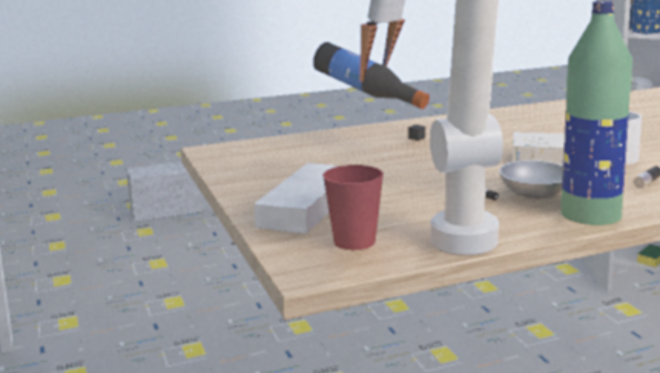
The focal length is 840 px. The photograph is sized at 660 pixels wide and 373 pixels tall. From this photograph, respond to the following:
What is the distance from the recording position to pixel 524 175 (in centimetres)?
135.2

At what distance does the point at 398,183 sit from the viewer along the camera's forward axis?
1.379 meters

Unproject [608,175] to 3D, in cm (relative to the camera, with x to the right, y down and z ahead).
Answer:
(38.8, -1.4, 115.8)

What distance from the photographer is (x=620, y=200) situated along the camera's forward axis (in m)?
1.185

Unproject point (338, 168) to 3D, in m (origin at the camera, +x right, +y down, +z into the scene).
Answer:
(0.012, -0.025, 1.159)

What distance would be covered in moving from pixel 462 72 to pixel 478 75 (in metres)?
0.019

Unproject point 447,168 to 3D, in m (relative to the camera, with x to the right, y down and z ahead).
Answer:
(0.150, -0.023, 1.072)

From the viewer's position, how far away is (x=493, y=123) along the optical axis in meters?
1.076

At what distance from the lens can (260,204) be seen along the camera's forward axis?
1.205 metres

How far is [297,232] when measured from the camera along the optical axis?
119.8cm

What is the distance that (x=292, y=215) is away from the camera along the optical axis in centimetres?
119.2

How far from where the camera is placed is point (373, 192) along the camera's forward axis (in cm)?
110.6

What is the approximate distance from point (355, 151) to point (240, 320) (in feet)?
4.794

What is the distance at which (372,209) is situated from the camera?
3.662ft
